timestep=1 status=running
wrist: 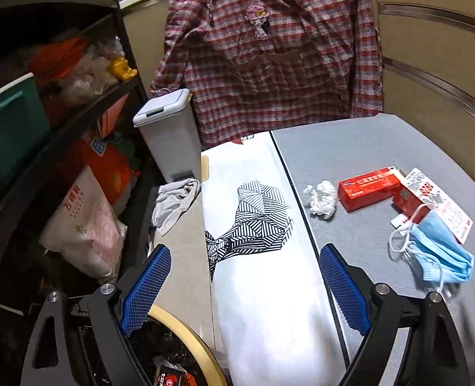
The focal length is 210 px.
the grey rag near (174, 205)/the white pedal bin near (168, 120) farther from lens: The grey rag
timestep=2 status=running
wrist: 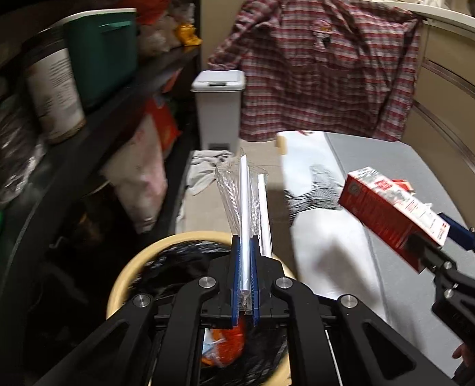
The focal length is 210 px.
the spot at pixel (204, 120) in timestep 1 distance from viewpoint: 0.828 meters
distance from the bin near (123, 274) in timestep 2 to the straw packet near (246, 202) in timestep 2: 0.254 meters
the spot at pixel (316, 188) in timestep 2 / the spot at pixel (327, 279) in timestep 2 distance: 0.164 meters
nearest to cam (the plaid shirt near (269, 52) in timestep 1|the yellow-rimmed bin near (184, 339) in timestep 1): The yellow-rimmed bin
